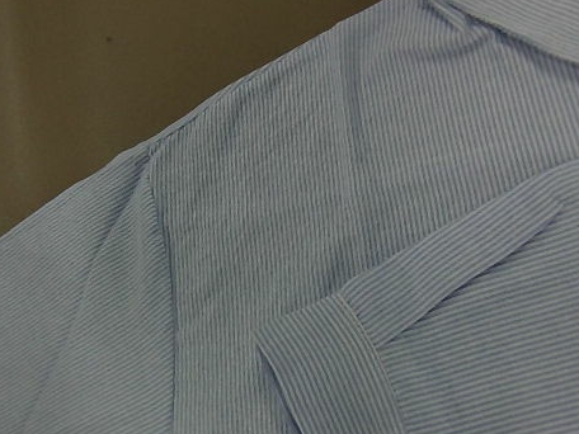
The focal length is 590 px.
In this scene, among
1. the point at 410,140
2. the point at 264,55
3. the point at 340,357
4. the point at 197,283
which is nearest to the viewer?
the point at 340,357

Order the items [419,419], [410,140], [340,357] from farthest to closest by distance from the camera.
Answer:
[410,140] > [340,357] > [419,419]

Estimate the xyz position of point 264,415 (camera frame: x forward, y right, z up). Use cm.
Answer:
(28.6, -1.2, -9.8)

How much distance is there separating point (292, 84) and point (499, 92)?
0.356 feet

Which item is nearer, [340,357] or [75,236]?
[340,357]

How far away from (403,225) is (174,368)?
0.142 metres

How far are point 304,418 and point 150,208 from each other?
0.487 feet

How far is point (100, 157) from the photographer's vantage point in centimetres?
36.5

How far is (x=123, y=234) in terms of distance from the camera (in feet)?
1.127

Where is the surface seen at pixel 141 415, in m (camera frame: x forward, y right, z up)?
(0.308, -0.079, -0.106)

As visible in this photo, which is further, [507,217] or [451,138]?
[451,138]

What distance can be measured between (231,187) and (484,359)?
6.22 inches

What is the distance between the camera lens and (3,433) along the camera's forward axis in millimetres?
337

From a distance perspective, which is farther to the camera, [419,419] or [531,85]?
[531,85]

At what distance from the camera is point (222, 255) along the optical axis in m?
0.316

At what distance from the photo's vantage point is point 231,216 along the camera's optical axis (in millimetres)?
321

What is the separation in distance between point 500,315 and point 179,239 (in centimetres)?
17.3

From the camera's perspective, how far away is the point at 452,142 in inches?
11.36

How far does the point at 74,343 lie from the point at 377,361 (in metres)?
0.179

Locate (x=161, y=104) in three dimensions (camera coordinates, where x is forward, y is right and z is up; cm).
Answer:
(35.9, -7.8, 6.9)

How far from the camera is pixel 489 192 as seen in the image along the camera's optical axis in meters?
0.276

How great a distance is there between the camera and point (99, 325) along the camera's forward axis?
0.334 metres

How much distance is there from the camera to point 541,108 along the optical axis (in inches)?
10.99
